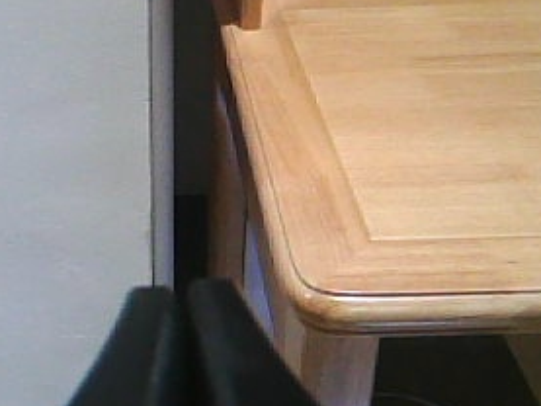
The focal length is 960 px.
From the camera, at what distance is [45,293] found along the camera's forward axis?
79.7 cm

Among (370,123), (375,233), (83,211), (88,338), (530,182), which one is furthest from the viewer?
(88,338)

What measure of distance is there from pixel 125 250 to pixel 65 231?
0.171ft

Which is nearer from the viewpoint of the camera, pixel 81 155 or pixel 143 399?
pixel 143 399

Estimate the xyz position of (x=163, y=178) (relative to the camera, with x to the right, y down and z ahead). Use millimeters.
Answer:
(-84, -19, 751)

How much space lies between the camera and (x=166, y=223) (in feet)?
2.57

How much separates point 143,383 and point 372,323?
1.188 feet

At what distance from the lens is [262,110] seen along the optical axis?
59.6 centimetres

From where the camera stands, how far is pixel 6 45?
0.67 m

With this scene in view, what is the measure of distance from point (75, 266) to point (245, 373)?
2.327 feet

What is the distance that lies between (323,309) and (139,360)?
0.35 metres

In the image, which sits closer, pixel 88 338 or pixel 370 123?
pixel 370 123

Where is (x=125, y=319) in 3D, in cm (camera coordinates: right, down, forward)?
(-1.6, 1.3, 10.6)

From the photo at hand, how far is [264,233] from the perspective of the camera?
20.10 inches

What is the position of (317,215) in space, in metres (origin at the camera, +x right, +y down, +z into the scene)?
(0.024, 0.006, 0.501)

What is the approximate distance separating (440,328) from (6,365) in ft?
1.60

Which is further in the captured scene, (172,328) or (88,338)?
(88,338)

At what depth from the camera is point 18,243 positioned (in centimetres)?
76.7

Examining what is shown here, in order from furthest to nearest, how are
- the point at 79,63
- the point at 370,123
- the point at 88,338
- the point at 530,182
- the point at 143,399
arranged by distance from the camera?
the point at 88,338 > the point at 79,63 > the point at 370,123 > the point at 530,182 > the point at 143,399

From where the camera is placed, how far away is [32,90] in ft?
2.29

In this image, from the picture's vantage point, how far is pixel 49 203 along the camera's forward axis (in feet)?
2.47

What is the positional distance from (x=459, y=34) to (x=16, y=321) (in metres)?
0.43

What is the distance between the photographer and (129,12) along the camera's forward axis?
671 mm
